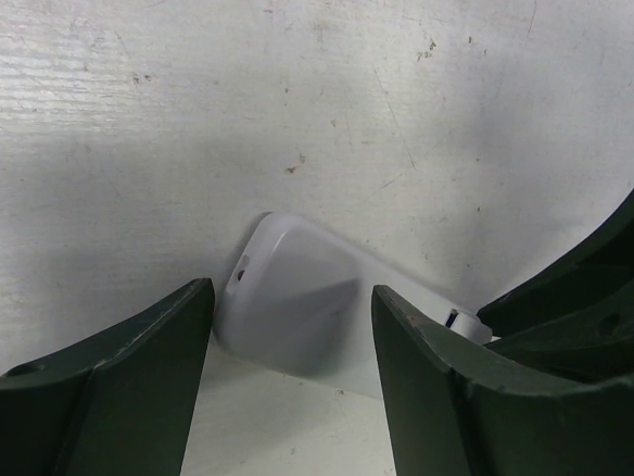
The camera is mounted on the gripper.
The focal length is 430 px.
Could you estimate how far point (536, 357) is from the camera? 16.5 centimetres
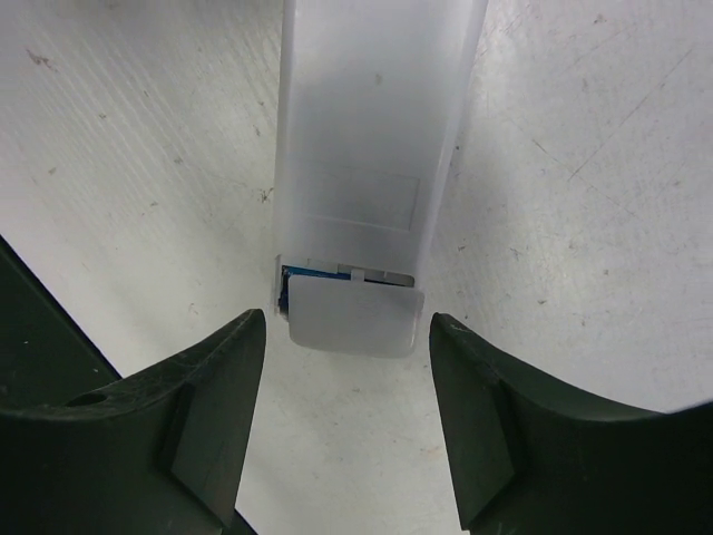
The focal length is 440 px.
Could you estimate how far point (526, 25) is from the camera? 12.6 centimetres
